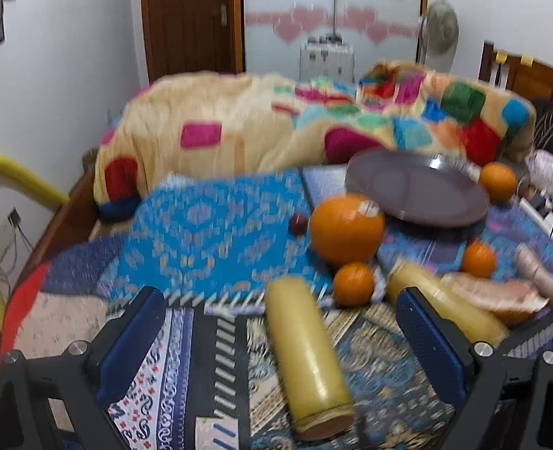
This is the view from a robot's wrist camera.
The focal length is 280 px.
less depth (the spot at [325, 91] vs the spot at [409, 256])	spot at [409, 256]
camera depth of the large orange near [346, 228] (cm)	21.5
the spot at [174, 57] vs the spot at [428, 110] nearer	spot at [428, 110]
camera depth of the spot at [143, 82] (cm)	228.3
